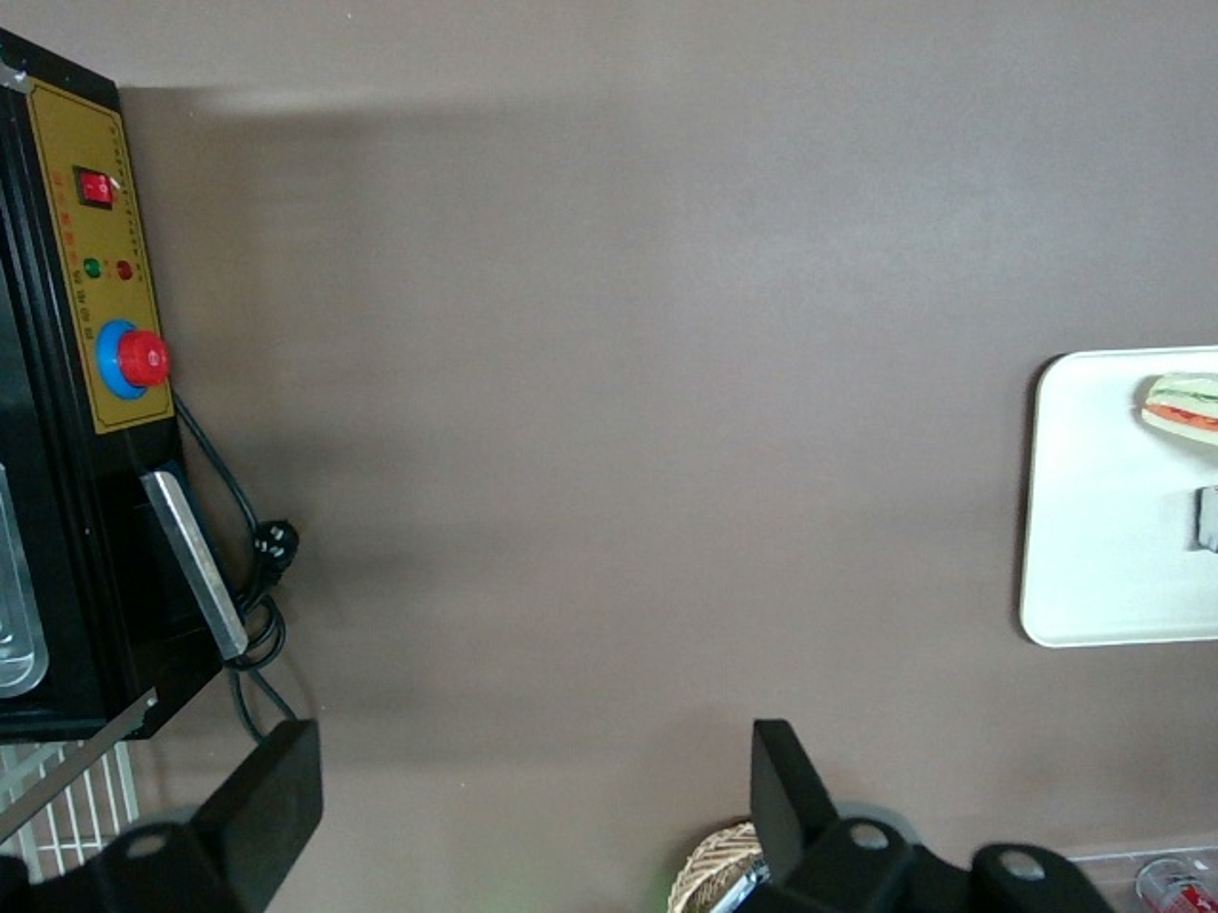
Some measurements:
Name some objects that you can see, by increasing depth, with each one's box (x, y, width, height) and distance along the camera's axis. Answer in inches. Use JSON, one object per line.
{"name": "black control box", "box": [0, 30, 221, 712], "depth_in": 18.9}
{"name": "black power cord", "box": [173, 394, 126, 348], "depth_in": 23.4}
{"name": "white wire rack", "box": [0, 692, 156, 191], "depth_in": 24.7}
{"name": "white tray", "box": [1020, 346, 198, 301], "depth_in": 25.1}
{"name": "wicker basket", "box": [668, 822, 97, 91], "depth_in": 25.6}

